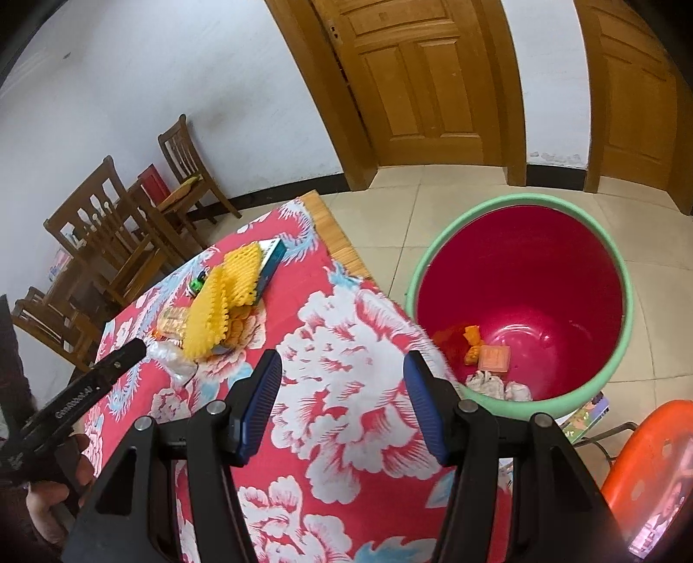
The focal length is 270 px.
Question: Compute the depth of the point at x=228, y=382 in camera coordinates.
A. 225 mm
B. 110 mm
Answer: A. 225 mm

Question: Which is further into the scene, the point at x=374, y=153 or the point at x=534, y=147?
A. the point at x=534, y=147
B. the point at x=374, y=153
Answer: B. the point at x=374, y=153

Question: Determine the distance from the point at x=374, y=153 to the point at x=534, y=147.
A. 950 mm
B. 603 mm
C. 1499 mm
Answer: A. 950 mm

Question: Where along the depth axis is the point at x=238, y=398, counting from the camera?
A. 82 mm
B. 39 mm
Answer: A. 82 mm

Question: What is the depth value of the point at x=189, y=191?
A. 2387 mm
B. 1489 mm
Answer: B. 1489 mm

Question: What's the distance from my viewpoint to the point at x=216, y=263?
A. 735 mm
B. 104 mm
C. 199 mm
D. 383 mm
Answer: D. 383 mm

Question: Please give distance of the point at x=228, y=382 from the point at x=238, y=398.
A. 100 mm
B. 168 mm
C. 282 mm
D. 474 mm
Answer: B. 168 mm

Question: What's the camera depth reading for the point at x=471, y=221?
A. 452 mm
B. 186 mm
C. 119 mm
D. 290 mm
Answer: D. 290 mm

